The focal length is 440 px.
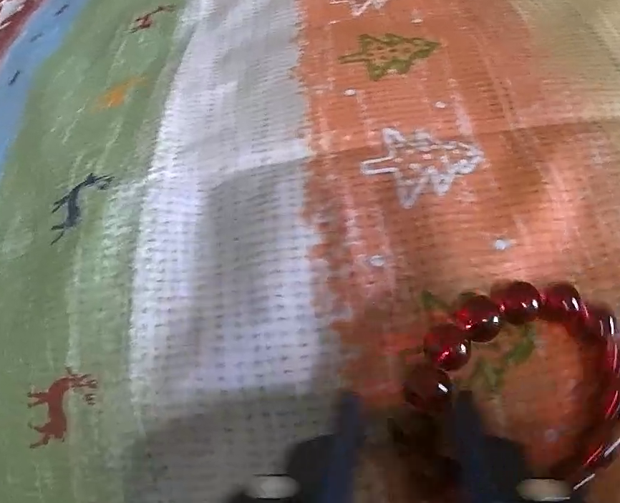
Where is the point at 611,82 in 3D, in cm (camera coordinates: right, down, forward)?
(12.8, -8.1, 15.3)

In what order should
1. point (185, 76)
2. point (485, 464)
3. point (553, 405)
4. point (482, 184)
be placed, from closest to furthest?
point (485, 464) → point (553, 405) → point (482, 184) → point (185, 76)

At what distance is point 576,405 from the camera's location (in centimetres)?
10.2

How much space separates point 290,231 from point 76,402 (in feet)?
0.311

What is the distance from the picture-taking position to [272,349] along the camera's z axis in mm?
126

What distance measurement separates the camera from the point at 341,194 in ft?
0.490

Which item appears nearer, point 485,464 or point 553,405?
point 485,464

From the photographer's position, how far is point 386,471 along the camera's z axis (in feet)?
0.341

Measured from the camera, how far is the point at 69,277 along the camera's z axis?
0.511 ft

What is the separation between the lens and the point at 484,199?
13.8 centimetres

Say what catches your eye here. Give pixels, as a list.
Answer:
- red bracelet (531, 360)

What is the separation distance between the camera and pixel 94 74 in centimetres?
23.3

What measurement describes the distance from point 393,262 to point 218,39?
0.545 ft

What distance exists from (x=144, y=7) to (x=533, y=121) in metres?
0.269

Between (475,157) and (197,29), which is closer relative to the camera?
(475,157)

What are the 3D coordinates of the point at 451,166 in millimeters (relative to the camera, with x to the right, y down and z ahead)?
(49, -31, 148)

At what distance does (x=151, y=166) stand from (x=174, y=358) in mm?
85

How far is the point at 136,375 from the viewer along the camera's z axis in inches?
5.11
